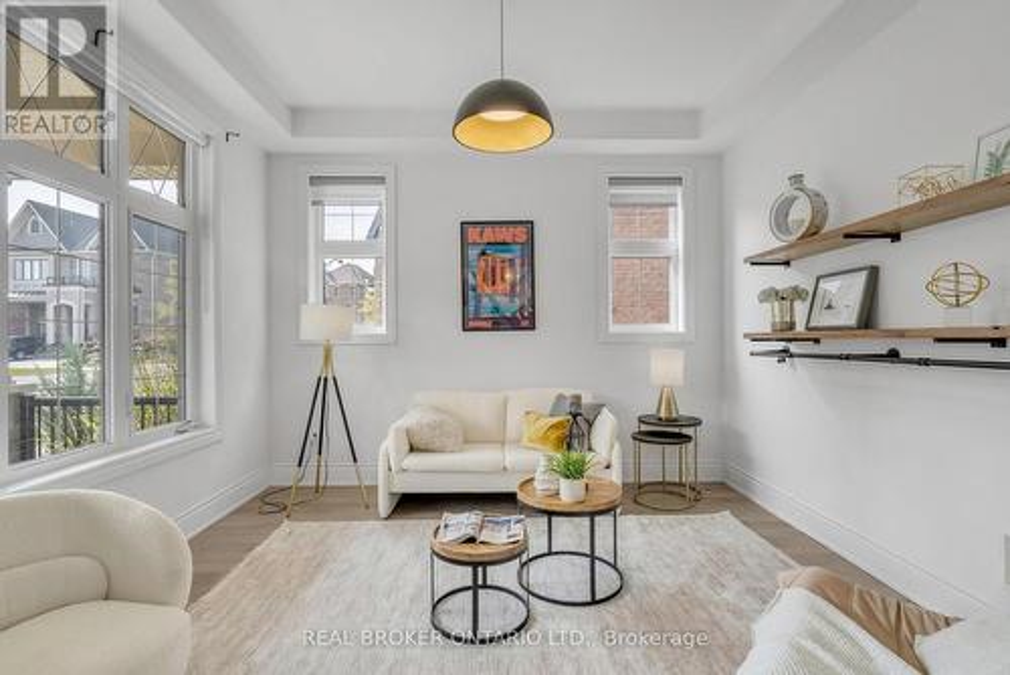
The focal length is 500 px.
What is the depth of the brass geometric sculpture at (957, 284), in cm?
213.5
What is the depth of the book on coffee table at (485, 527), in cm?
222.9
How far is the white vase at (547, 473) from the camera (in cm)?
254.5
